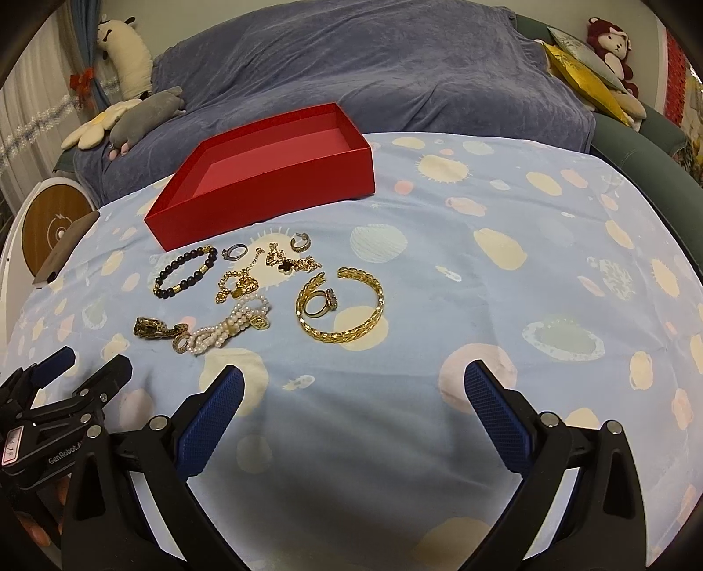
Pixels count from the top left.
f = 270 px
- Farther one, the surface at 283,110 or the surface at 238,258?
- Ranking the surface at 283,110 and the surface at 238,258 by depth, the farther comes out as the surface at 283,110.
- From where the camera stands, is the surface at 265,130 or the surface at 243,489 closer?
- When the surface at 265,130 and the surface at 243,489 are compared by distance to the camera, the closer is the surface at 243,489.
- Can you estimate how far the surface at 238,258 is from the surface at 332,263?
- In the real scene, the surface at 332,263 and the surface at 238,258 are separated by 8.8cm, point to point.
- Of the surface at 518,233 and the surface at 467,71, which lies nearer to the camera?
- Between the surface at 518,233 and the surface at 467,71, the one that comes first in depth is the surface at 518,233.
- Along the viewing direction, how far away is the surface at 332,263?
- The surface at 332,263 sits 20.9cm from the camera.
